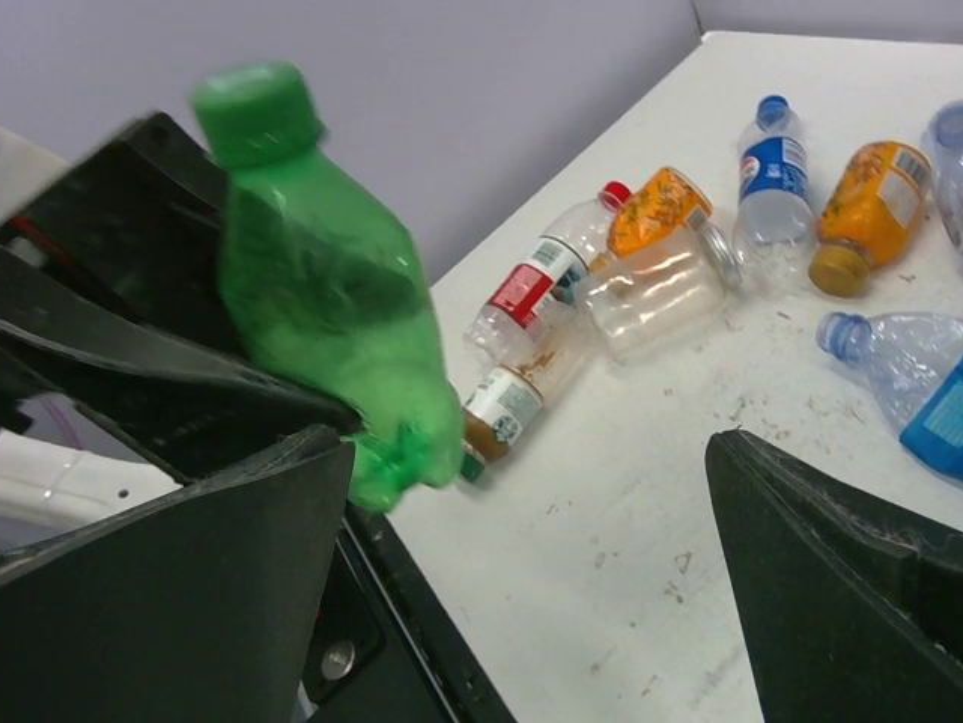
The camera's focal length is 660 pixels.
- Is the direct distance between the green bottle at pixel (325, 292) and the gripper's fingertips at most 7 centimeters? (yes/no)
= No.
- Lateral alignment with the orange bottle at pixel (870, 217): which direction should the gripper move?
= right
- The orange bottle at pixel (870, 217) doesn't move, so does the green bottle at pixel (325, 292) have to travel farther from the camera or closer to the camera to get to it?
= farther
